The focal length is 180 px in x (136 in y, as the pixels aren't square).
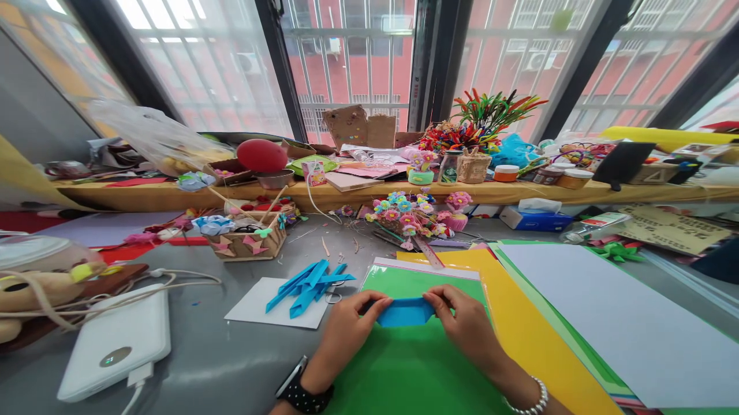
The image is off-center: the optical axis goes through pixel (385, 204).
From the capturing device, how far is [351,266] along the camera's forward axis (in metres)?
0.379

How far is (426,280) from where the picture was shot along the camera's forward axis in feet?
1.095

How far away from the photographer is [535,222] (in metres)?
0.519

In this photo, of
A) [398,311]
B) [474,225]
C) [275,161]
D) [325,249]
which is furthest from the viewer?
[474,225]

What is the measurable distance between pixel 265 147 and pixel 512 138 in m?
0.779

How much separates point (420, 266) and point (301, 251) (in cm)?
26.7

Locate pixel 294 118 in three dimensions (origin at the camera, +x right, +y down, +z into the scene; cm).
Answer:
(-47.2, -59.2, 94.4)

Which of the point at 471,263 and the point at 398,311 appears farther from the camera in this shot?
the point at 471,263

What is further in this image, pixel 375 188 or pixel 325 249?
pixel 375 188

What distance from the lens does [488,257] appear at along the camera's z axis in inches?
15.63

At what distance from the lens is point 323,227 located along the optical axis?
0.517 meters

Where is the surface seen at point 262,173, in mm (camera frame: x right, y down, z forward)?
(-352, -118, 521)

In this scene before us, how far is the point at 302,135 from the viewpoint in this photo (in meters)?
1.001

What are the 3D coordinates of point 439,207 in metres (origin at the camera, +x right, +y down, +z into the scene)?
(0.178, 0.010, 0.598)

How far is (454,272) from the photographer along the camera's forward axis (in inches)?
13.96

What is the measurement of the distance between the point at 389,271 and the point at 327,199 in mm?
331

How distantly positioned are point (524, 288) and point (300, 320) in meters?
0.382

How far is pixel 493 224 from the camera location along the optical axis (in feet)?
1.925

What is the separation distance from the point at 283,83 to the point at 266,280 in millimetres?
1097

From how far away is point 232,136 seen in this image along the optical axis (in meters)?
0.780

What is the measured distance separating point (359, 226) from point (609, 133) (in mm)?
1473

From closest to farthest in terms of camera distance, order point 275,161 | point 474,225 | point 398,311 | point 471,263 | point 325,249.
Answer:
point 398,311 < point 471,263 < point 325,249 < point 275,161 < point 474,225

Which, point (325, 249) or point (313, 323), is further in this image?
point (325, 249)
